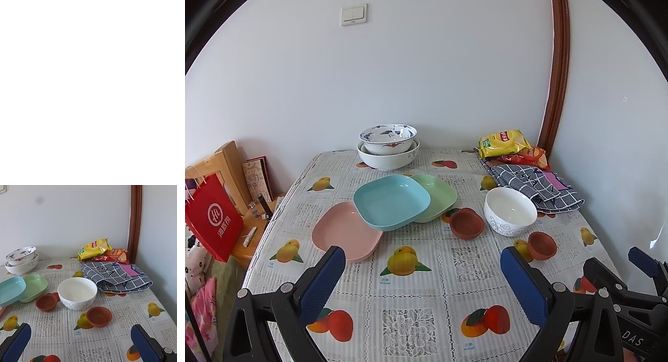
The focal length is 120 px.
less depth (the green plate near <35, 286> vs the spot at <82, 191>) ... green plate near <35, 286>
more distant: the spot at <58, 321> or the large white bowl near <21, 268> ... large white bowl near <21, 268>
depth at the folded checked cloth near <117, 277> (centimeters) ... 47.9
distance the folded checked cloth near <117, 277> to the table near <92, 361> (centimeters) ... 33.9
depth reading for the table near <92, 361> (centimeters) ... 21.7
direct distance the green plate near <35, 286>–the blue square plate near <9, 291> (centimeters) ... 11.7
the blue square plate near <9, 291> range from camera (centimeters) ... 37.6
